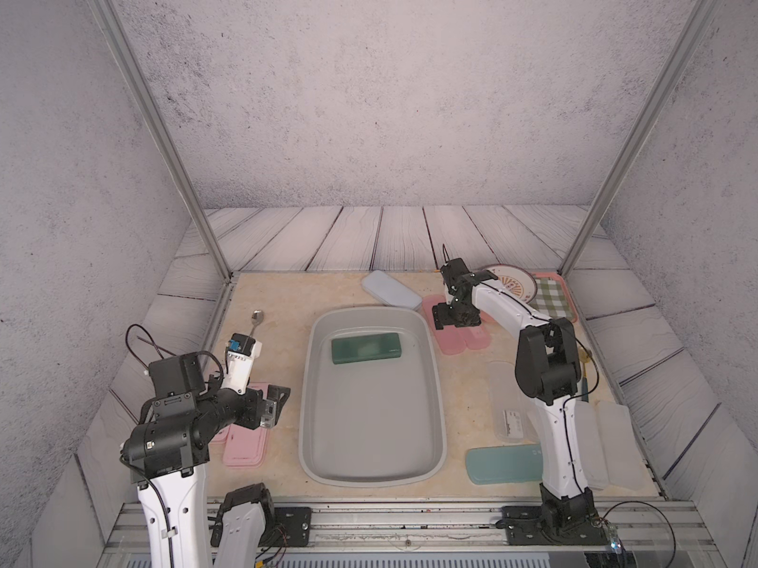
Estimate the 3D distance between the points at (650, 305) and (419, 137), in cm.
71.6
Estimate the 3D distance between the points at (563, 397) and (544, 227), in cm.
69.5
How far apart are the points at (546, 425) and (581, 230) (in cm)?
74.4
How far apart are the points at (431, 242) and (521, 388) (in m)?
0.645
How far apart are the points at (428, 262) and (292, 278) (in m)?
0.474
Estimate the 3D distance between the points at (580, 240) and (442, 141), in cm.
56.6
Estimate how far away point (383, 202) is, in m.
1.071
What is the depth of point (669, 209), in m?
0.832
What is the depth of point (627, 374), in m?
0.969
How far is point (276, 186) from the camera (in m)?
1.027
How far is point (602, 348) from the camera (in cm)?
108.2
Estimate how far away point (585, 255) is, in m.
1.170
